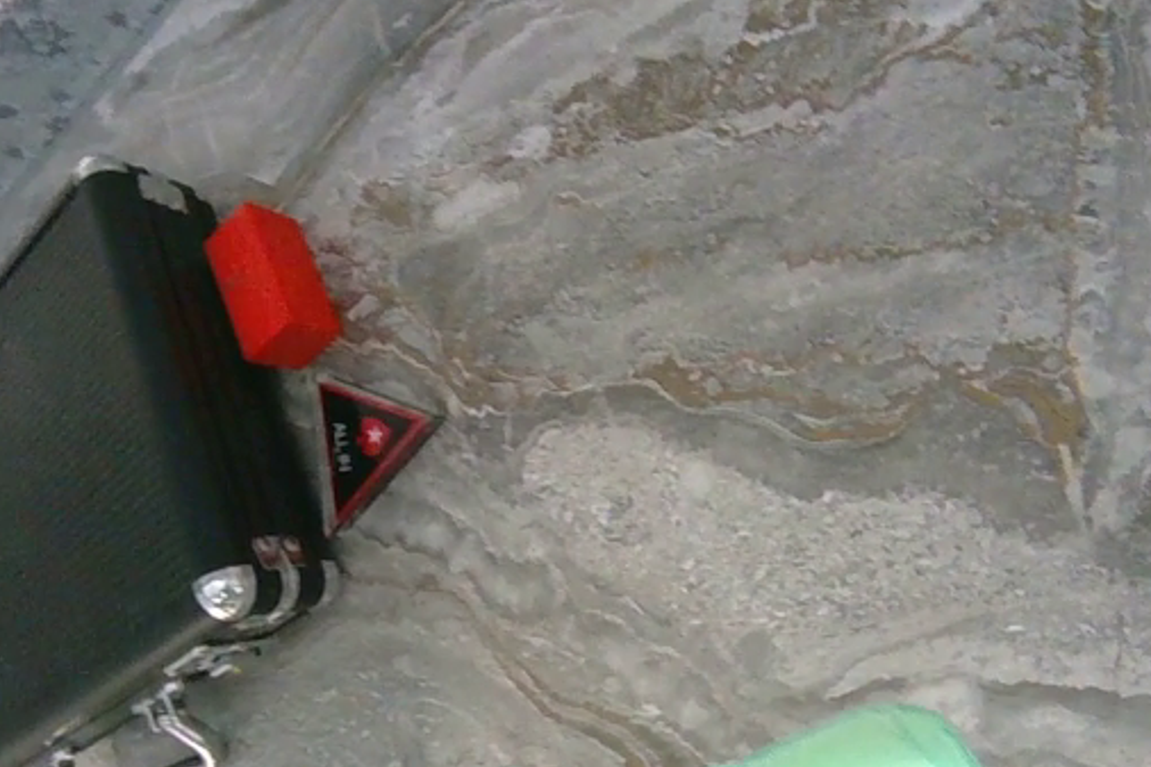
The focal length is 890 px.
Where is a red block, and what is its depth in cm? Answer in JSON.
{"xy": [258, 253], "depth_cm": 35.3}
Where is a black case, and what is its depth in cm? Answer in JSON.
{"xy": [76, 515], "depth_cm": 35.6}
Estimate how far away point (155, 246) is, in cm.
35.7
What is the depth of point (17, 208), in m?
0.534
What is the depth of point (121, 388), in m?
0.340
